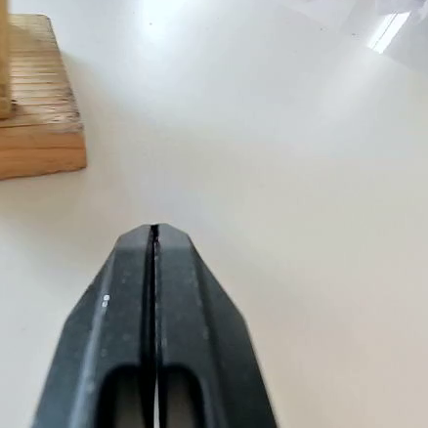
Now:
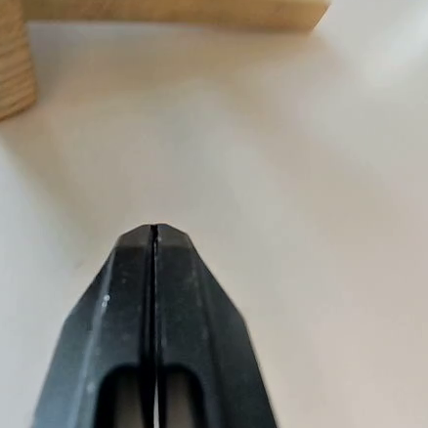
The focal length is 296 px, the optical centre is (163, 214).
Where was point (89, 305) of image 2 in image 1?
on the gripper
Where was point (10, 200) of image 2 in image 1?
out of view
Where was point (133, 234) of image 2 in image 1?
on the gripper
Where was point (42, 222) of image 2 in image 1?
out of view
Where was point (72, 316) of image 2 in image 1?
on the gripper
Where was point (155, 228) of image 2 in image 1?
on the gripper
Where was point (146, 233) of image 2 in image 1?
on the gripper
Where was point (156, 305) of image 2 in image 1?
on the gripper
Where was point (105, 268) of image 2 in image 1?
on the gripper
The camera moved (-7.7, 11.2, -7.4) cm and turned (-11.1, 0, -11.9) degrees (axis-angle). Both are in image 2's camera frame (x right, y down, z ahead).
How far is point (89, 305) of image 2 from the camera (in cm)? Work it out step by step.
Match in image 1: it moves with the camera, so can't triangulate
Estimated depth ≈ 6.4 cm
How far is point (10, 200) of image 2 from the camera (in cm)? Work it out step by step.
Match in image 1: out of view, so can't triangulate
Estimated depth ≈ 12.2 cm
